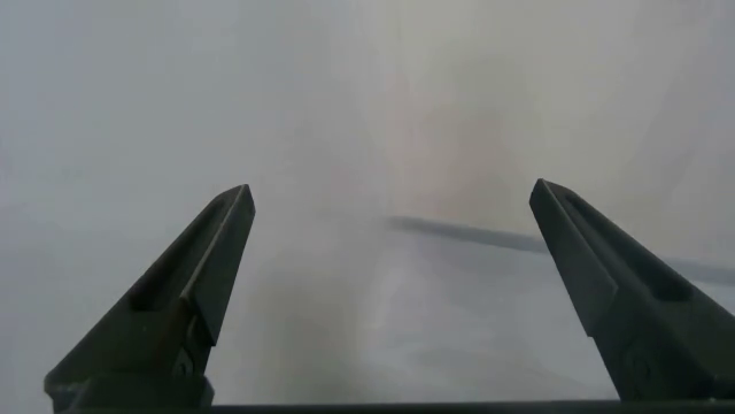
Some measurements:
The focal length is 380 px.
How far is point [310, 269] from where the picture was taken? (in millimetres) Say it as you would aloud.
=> Five hundred forty-eight millimetres
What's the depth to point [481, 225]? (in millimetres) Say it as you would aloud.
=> Seven hundred nineteen millimetres
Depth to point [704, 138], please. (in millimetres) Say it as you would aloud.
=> Four hundred ninety-five millimetres
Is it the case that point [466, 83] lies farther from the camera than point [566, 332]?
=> No
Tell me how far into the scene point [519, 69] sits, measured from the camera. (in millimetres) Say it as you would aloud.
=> Four hundred ninety-three millimetres
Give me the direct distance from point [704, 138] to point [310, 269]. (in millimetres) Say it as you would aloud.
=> Five hundred sixty-three millimetres
